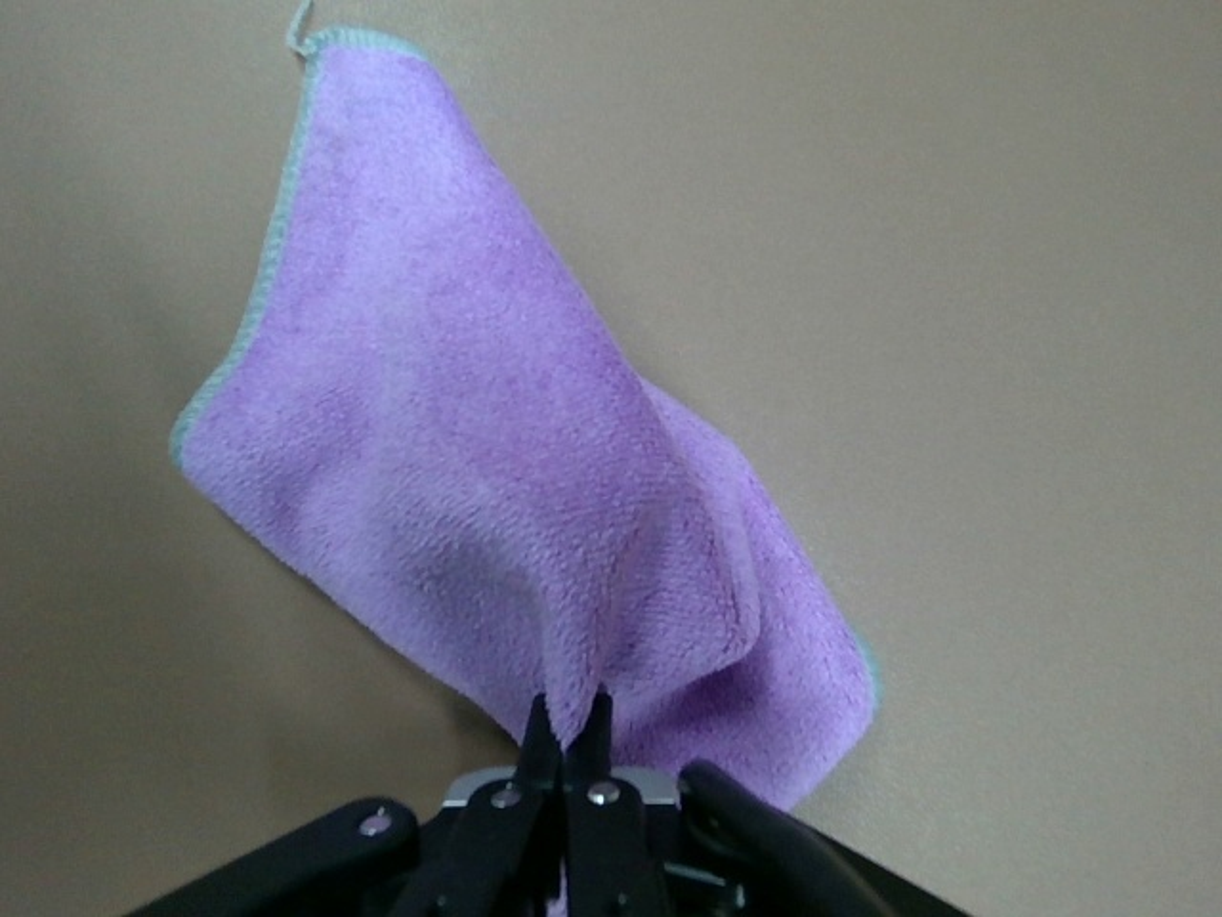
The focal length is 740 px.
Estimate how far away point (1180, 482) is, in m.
0.19
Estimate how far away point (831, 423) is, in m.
0.20
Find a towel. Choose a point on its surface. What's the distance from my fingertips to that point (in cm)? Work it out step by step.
Where the fingertips would meet: pixel (566, 730), depth: about 16.4 cm
Towel: pixel (426, 421), depth: about 17.4 cm
Forward = object depth - fingertip depth = 17.4 - 16.4 = 1.0 cm
Right of the fingertips: about -3.4 cm
Down from the fingertips: about -6.9 cm
Total distance = sqrt(forward^2 + right^2 + down^2) = sqrt(1.0^2 + (-3.4)^2 + (-6.9)^2) = 7.8 cm
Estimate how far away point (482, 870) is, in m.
0.09
